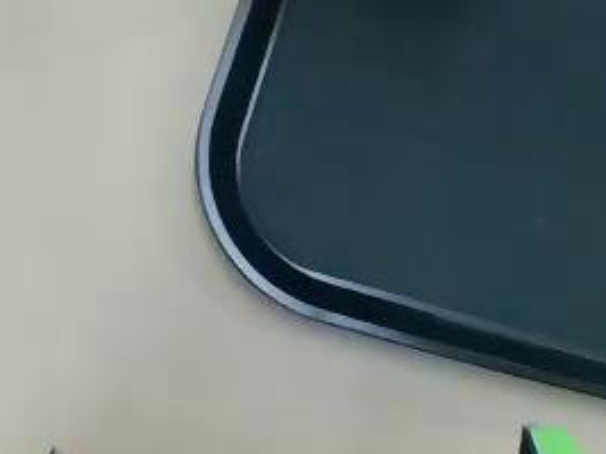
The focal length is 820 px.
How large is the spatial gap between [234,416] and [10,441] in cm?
8.1

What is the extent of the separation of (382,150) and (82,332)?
125 millimetres

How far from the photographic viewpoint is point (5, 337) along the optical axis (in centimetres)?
27.8

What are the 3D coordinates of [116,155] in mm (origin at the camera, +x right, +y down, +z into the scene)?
(-67, -25, 289)

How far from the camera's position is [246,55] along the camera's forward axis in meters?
0.29

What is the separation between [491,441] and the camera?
0.29 meters

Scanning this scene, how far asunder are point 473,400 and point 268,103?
132 mm

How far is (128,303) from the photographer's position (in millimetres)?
284

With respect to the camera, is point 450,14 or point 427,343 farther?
point 450,14

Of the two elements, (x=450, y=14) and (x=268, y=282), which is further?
(x=450, y=14)

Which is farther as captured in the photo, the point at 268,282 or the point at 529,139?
the point at 529,139

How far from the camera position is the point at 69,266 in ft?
0.93

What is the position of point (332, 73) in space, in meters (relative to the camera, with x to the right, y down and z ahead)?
(0.011, -0.056, 0.298)

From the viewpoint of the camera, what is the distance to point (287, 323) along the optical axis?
0.29 meters

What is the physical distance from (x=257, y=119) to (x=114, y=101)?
5.2 cm

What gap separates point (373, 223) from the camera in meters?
0.29

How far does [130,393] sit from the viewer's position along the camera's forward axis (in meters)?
0.28

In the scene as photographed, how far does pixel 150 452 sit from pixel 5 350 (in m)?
0.06

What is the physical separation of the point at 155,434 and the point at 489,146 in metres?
0.16

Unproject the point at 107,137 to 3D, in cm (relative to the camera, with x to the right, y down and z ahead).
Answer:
(-7.0, -3.2, 28.9)

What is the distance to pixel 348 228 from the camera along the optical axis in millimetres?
292
